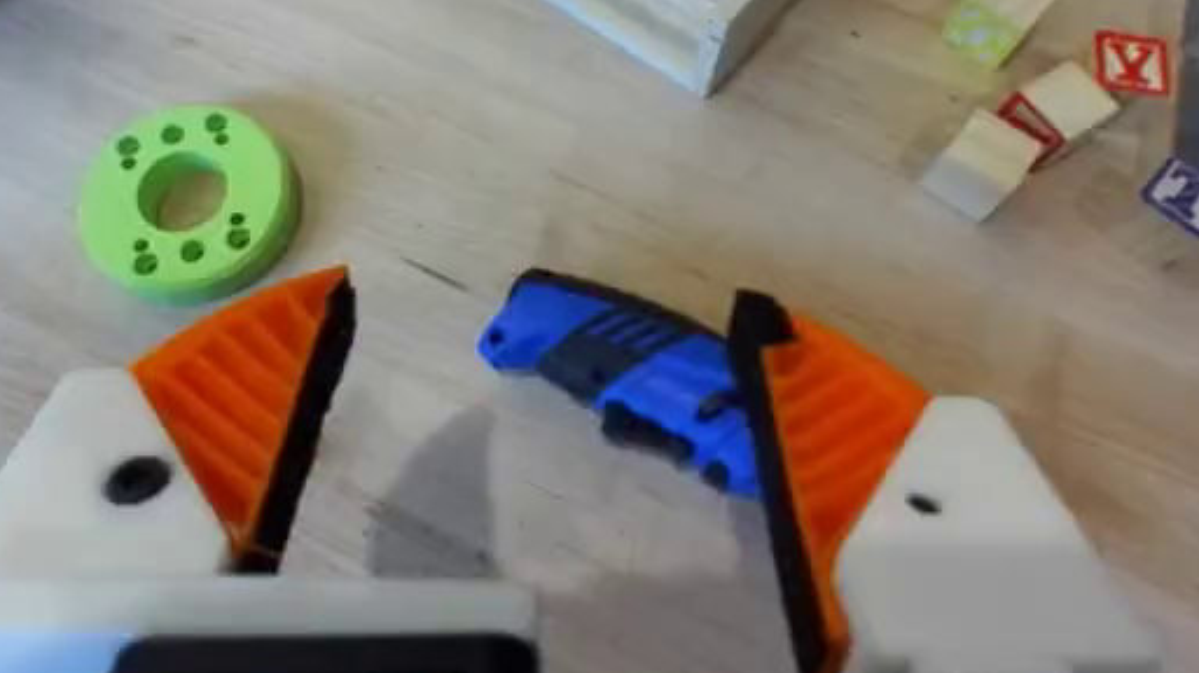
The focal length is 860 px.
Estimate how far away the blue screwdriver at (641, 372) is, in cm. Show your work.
Physical span ≈ 5.1 cm
Endpoints: (611, 435), (671, 312)
Apparent span = √((671 − 611)² + (435 − 312)²) = 137 px
Distance from the camera = focal length × physical span ÷ apparent span = 860 × 5.1 ÷ 137 = 32.0 cm
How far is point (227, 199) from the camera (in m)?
0.36
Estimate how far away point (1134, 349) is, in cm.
34.6
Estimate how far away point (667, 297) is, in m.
0.36
